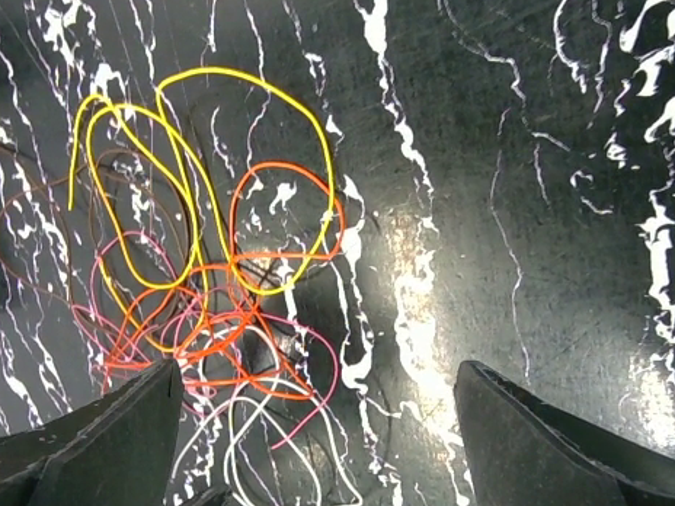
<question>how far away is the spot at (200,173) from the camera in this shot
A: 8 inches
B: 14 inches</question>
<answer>B</answer>
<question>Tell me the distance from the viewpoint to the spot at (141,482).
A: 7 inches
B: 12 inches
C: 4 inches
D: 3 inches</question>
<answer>C</answer>
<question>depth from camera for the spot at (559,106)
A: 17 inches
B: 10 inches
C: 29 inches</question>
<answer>B</answer>
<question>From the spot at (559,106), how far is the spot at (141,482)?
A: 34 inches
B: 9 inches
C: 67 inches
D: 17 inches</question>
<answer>B</answer>
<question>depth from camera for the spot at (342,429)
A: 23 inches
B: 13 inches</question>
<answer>B</answer>
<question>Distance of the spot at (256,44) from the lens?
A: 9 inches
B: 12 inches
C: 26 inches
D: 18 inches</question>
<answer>B</answer>
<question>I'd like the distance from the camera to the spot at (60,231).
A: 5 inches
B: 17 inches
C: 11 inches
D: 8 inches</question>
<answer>B</answer>
